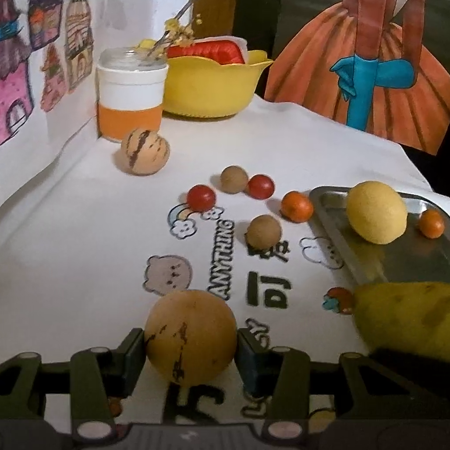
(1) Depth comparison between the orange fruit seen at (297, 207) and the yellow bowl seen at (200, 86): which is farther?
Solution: The yellow bowl
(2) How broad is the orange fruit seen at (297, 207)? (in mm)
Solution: Roughly 30 mm
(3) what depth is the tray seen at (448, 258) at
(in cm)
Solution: Roughly 26.3 cm
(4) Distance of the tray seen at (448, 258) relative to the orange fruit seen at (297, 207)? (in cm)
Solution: Roughly 18.6 cm
